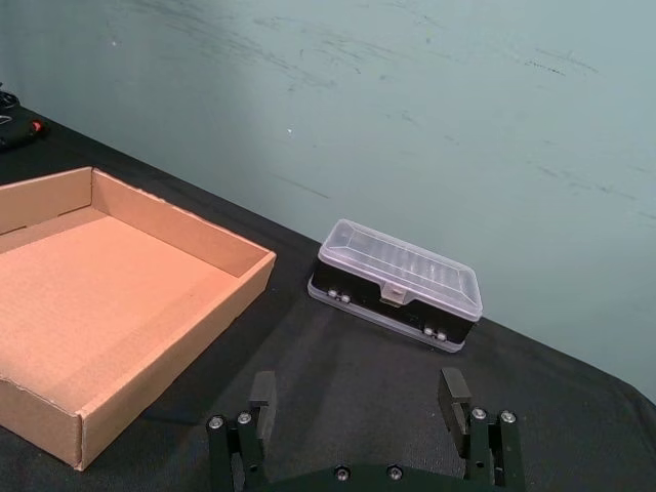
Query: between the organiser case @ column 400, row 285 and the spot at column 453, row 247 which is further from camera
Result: the spot at column 453, row 247
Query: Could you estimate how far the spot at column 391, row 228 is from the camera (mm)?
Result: approx. 725 millimeters
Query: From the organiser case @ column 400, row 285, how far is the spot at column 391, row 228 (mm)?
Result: approx. 382 millimeters
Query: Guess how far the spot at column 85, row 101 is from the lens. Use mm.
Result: approx. 851 millimeters
